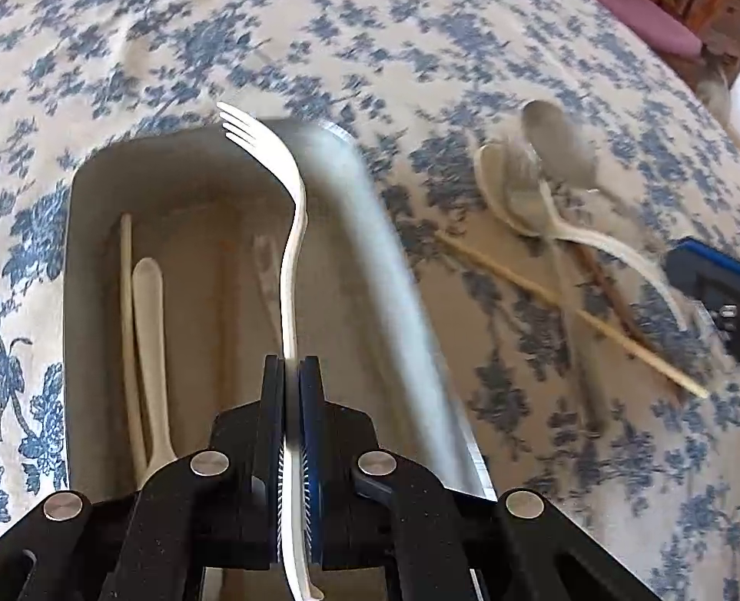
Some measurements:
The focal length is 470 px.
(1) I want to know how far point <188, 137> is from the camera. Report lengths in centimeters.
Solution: 18.8 cm
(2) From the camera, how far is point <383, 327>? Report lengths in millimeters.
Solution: 211 mm
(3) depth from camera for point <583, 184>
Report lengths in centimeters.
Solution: 21.6 cm
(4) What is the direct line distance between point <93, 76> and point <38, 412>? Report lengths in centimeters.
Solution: 24.2 cm
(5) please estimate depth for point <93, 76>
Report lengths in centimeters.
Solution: 26.8 cm
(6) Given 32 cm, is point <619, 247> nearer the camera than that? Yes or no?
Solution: yes
